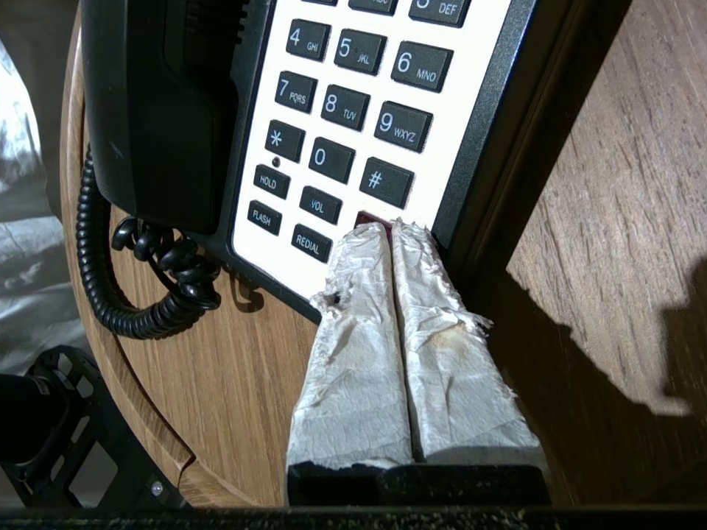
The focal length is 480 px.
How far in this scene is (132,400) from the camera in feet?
0.85

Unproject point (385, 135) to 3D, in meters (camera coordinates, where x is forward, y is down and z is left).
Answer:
(0.124, -0.034, -0.008)

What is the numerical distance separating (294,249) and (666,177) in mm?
104

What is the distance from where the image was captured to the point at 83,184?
0.862 ft

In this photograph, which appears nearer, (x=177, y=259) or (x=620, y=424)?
(x=620, y=424)

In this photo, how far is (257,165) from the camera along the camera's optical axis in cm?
15.6

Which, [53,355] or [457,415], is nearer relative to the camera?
[457,415]

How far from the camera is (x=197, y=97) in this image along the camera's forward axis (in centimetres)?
15.1

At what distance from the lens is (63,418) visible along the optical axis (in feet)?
1.56

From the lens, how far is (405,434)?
7.2 cm

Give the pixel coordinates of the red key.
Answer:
(367,218)

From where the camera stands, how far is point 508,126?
0.11m

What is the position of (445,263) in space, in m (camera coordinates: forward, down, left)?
(0.119, 0.000, -0.023)

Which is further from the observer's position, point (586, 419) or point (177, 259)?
point (177, 259)

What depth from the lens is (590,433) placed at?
0.13 metres

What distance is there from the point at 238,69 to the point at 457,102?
8.1 cm

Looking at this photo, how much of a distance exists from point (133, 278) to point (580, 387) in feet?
0.77

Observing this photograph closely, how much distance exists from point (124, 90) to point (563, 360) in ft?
0.50
